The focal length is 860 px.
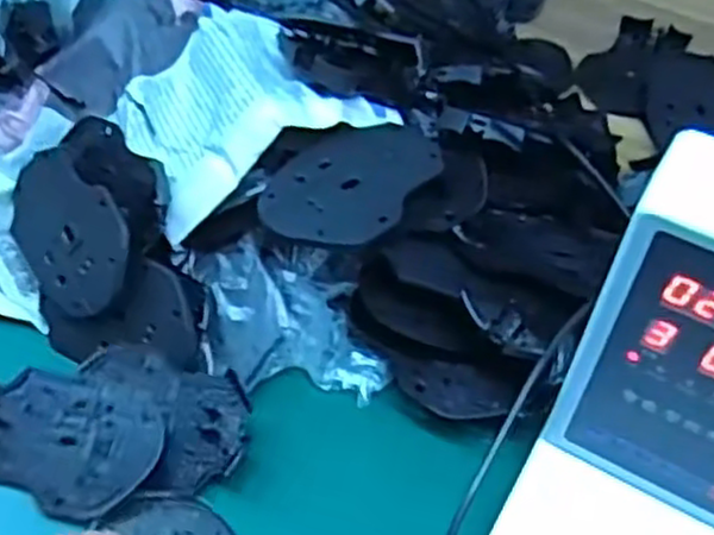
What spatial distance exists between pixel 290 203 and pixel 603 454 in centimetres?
20.9

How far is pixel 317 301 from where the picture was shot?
50.6 cm

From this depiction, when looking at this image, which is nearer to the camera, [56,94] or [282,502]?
[282,502]

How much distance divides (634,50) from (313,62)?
0.333 m

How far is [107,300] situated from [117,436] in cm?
8.0

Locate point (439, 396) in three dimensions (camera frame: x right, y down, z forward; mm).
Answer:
(46, 72, 482)

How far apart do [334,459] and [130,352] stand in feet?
0.435

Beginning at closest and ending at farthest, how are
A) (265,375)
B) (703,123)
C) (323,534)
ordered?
1. (323,534)
2. (265,375)
3. (703,123)

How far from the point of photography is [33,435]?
0.468 metres

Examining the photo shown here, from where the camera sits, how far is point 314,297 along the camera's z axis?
0.507m

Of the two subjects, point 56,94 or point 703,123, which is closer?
point 56,94

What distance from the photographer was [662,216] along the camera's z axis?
0.333 meters

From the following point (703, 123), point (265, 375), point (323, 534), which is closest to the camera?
point (323, 534)

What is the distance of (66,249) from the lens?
51.0cm

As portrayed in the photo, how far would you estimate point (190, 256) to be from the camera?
20.64 inches

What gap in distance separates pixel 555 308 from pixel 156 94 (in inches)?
10.56

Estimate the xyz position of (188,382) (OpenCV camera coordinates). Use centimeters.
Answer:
(-9.5, 6.5, 48.2)

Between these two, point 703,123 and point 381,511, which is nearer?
point 381,511

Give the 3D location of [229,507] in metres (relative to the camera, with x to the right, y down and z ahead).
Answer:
(-0.069, 0.129, 0.460)

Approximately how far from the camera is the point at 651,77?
0.666 m

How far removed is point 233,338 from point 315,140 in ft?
0.411

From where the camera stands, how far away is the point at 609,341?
0.391 metres

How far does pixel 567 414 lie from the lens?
1.444 ft
